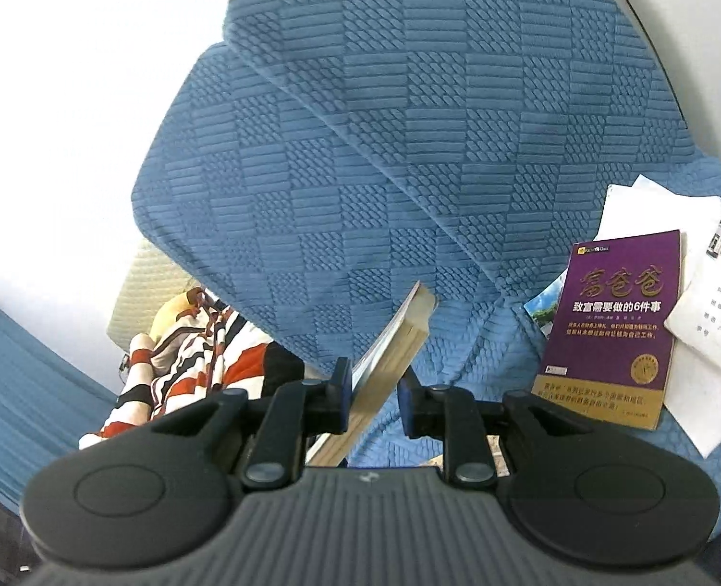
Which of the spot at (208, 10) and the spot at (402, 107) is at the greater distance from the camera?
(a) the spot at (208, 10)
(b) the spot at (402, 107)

a

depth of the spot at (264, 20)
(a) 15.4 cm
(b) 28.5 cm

b

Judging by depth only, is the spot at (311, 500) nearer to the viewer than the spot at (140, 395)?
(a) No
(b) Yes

b

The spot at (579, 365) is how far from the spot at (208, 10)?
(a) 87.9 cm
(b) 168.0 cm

b

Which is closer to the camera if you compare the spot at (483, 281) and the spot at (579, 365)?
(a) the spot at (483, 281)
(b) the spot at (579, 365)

b

